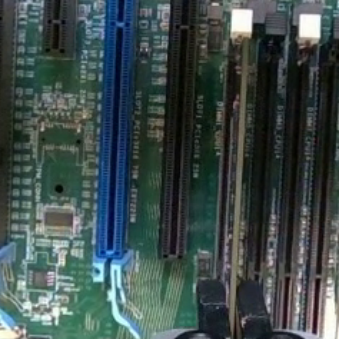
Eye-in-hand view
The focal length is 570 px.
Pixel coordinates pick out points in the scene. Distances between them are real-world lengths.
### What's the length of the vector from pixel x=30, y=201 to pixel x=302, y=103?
9.6 cm

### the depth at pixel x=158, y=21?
18.5 cm

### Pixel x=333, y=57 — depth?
17.3 cm

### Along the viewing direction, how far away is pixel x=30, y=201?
19.3 cm

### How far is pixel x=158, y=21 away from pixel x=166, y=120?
3.3 cm

